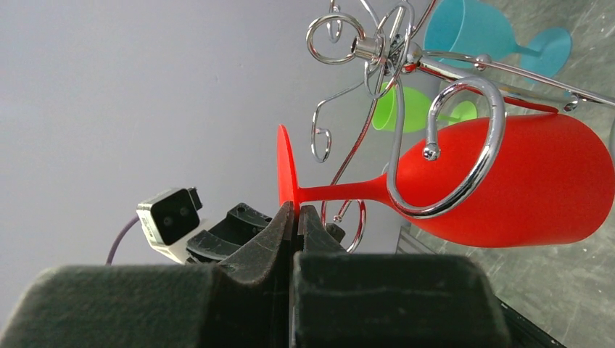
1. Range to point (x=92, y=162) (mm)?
about 569 millimetres
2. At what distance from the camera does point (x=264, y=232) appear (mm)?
about 105 millimetres
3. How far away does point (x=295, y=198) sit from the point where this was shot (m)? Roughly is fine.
about 0.14 metres
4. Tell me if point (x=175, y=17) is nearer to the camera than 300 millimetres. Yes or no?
no
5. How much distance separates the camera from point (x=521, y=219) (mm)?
about 158 millimetres
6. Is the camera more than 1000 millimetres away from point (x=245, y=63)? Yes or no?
no
